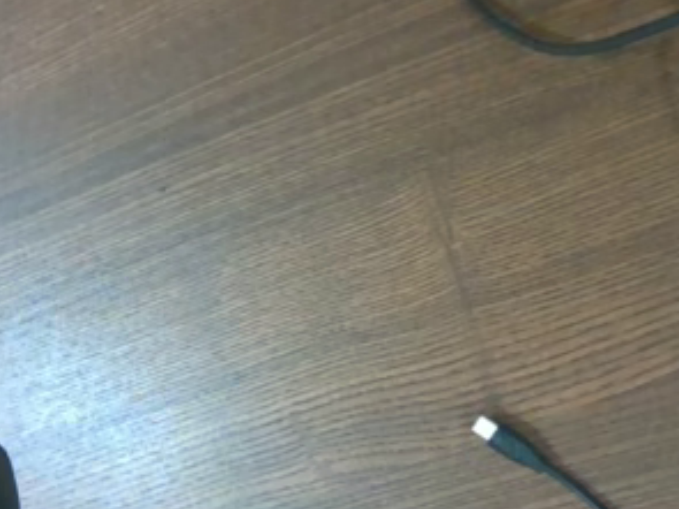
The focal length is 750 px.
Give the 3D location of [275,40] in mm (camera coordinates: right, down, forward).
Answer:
(-27, -91, 314)

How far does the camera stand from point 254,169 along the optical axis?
0.312m

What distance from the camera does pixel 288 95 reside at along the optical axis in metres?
0.310

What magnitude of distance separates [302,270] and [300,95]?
0.238 ft

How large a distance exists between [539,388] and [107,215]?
7.71 inches

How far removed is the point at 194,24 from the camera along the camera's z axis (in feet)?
1.070

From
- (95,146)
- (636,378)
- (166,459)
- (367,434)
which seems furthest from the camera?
(95,146)

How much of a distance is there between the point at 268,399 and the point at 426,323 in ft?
0.234

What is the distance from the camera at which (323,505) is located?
11.55 inches

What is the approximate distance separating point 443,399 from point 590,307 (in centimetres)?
6.4

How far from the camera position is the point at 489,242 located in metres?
0.281

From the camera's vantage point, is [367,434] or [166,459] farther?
[166,459]

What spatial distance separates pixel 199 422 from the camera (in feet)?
1.021

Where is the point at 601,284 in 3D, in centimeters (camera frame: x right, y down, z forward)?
(9.6, 1.1, 26.8)

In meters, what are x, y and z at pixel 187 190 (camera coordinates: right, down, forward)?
(-0.064, -0.028, 0.321)

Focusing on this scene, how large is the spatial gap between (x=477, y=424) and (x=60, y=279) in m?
0.190

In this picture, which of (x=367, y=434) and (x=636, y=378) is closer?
(x=636, y=378)

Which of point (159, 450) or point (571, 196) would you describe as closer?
point (571, 196)

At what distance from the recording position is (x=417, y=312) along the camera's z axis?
0.945 ft

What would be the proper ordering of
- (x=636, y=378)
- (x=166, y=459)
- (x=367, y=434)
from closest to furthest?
(x=636, y=378)
(x=367, y=434)
(x=166, y=459)

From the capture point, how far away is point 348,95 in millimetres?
302

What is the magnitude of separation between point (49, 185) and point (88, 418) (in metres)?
0.104

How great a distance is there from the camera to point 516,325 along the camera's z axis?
276 mm
